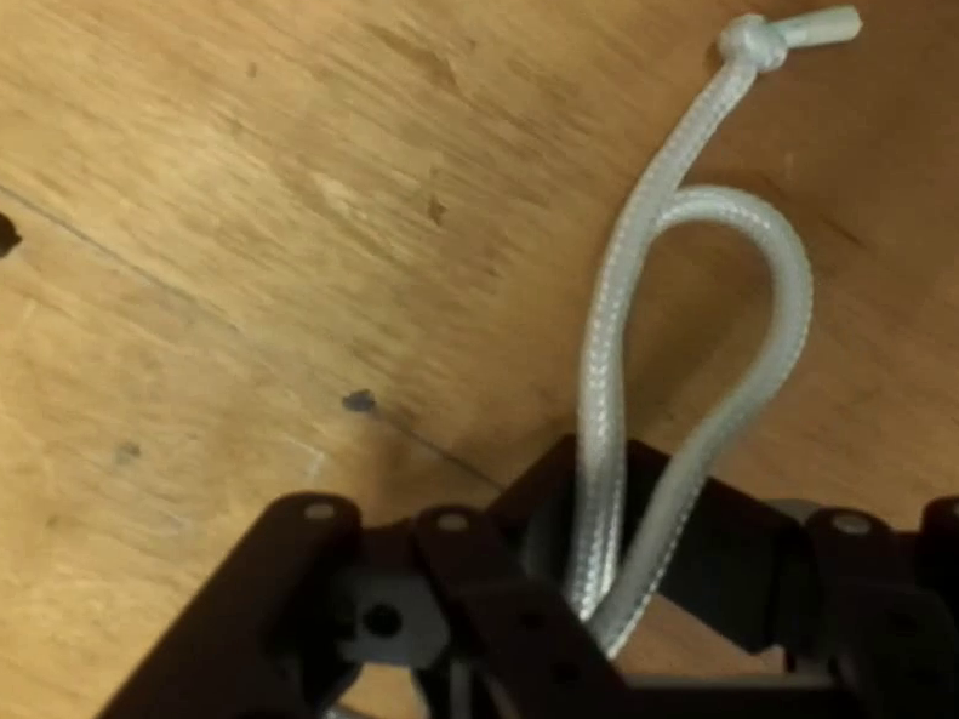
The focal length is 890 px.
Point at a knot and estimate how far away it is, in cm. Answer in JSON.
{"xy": [751, 41], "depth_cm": 15.9}
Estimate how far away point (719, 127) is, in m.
0.169
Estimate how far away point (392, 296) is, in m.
0.174
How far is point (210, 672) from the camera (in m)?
0.094
